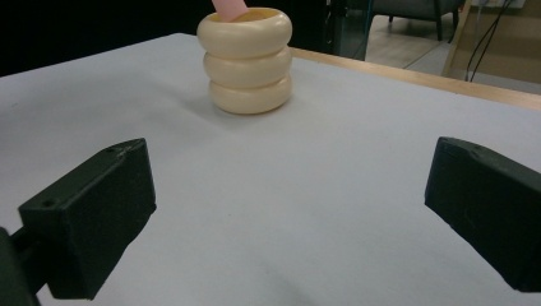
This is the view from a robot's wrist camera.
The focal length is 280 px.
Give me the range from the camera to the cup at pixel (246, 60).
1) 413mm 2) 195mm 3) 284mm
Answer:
3
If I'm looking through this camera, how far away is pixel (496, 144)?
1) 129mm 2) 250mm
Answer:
2
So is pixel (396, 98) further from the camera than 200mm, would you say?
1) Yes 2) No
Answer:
1
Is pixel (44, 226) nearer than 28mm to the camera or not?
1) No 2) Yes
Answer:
1
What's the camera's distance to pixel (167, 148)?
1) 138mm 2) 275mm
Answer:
2
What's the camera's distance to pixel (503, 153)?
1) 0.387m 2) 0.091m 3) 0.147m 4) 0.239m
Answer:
4
